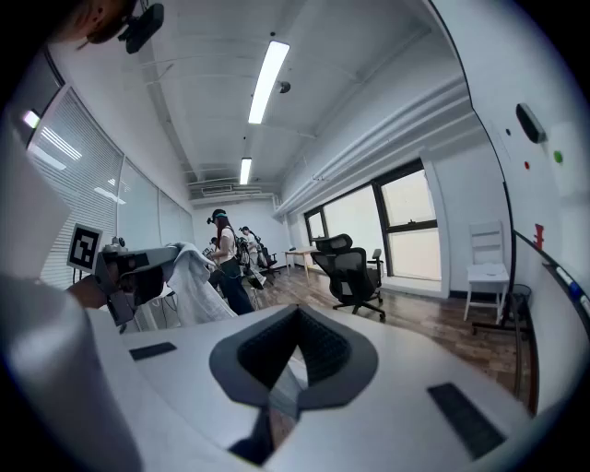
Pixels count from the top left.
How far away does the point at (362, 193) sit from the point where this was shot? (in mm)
2416

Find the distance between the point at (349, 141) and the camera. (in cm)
190.8

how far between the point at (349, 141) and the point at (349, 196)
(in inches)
43.8

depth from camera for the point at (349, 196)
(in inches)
107.7

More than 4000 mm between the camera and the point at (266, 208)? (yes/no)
yes

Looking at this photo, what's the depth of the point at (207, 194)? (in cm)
373.1

